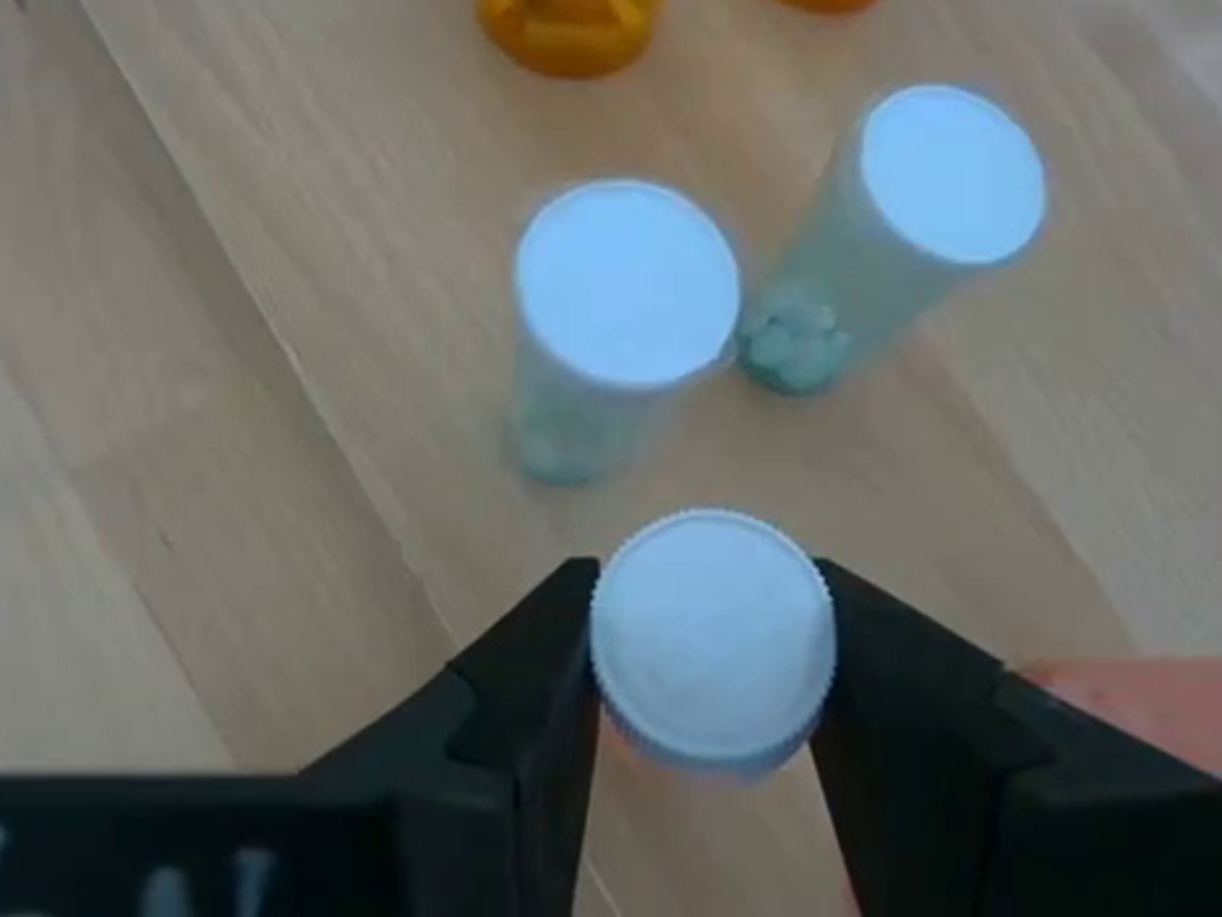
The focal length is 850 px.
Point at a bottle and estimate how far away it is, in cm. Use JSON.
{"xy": [570, 24], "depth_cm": 16.6}
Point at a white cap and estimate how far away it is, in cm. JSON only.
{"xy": [711, 602], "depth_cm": 8.6}
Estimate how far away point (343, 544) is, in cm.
18.7
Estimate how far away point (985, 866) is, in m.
0.064
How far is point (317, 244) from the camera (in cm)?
15.5
